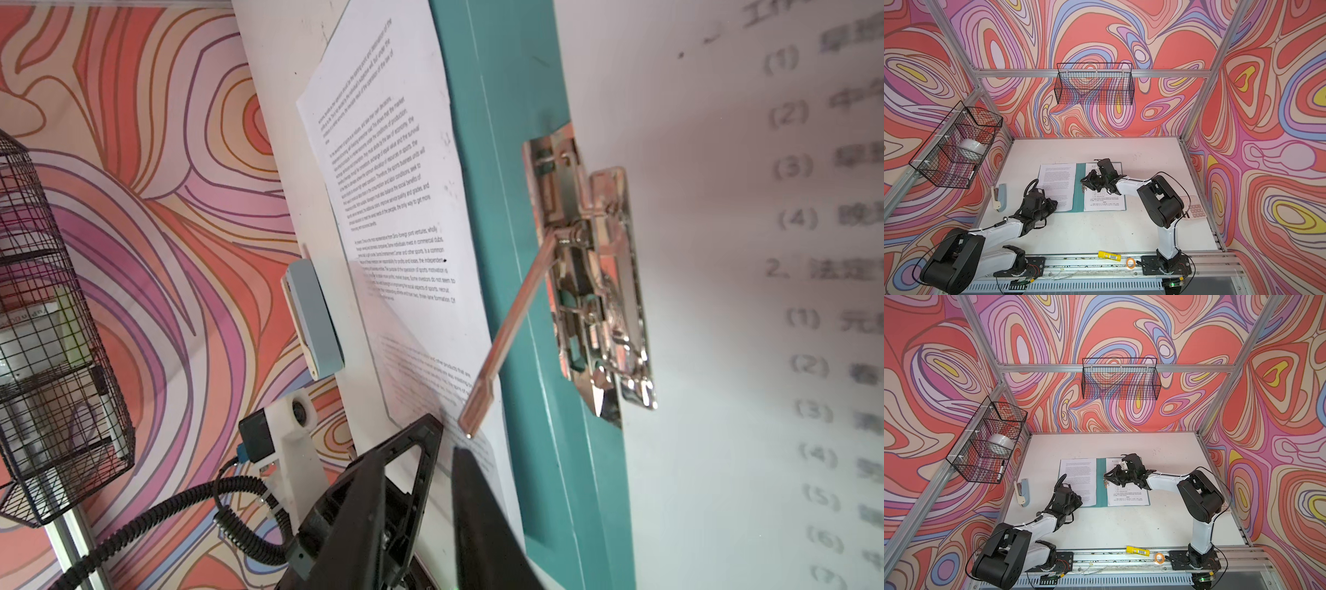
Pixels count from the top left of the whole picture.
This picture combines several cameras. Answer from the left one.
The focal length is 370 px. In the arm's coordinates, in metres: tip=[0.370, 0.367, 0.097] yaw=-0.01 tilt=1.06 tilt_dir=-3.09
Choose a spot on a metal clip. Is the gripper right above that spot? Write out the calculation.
Metal clip: pixel (596, 274)
Going straight down, the gripper lands at: (597, 361)
Offset right in the image ≈ -0.008 m
Offset up in the image ≈ 0.030 m
Image right, in the arm's axes = (cos(yaw), sin(yaw)) = (cos(-0.01), sin(-0.01)) = (1.000, -0.010)
Image up, in the arm's axes = (-sin(yaw), cos(yaw)) = (0.010, 1.000)
Move = offset right × image right + offset up × image up = -0.008 × (1.000, -0.010) + 0.030 × (0.010, 1.000) = (-0.008, 0.030) m
New position = tip + move = (0.370, 0.367) + (-0.008, 0.030) = (0.362, 0.397) m
Length of the move = √((-0.008)² + 0.030²) = 0.031 m
Lined up (within 0.02 m)? 0.031 ≥ 0.02, so no
